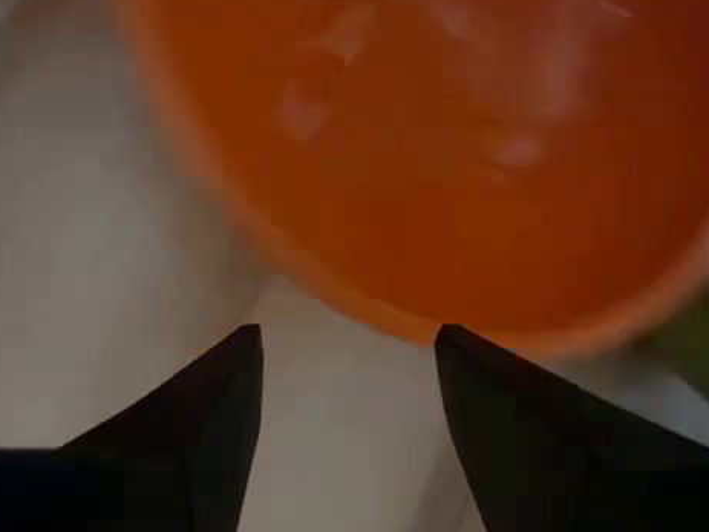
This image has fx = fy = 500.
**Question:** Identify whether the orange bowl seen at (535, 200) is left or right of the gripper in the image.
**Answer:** right

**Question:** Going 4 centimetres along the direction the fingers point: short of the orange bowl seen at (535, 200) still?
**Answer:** yes

